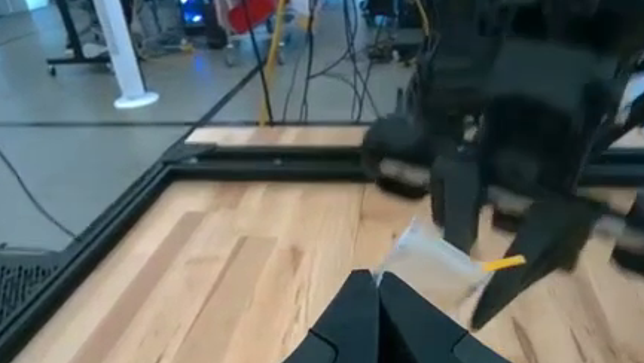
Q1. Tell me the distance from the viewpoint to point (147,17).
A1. Estimated at 4201 mm.

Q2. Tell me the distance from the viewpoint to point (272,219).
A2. Estimated at 566 mm.

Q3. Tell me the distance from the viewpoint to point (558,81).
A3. Estimated at 234 mm.

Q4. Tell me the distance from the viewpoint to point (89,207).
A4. Estimated at 2118 mm.

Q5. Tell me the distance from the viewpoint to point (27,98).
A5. Estimated at 3597 mm.

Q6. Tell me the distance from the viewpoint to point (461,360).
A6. Estimated at 64 mm.

